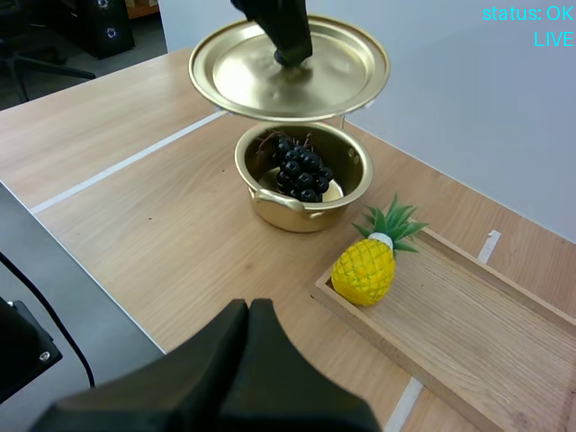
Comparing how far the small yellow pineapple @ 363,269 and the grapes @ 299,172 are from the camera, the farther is the grapes.
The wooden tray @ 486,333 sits 36 centimetres from the camera.
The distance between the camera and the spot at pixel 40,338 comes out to 32 centimetres.
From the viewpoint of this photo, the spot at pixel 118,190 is 45 centimetres away.
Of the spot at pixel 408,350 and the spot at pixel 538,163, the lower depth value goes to the spot at pixel 408,350.
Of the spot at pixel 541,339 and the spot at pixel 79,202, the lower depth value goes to the spot at pixel 541,339.
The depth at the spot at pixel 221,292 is 37 centimetres.
